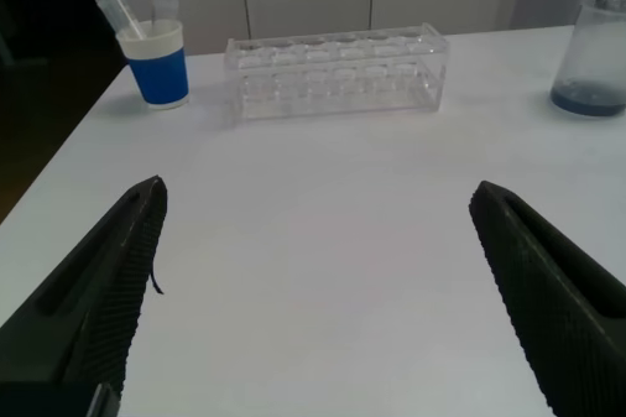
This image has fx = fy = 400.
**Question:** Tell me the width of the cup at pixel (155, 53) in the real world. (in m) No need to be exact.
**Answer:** 0.06 meters

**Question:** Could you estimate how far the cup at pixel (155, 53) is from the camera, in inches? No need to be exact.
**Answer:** 18 inches

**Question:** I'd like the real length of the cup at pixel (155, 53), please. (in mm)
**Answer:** 108 millimeters

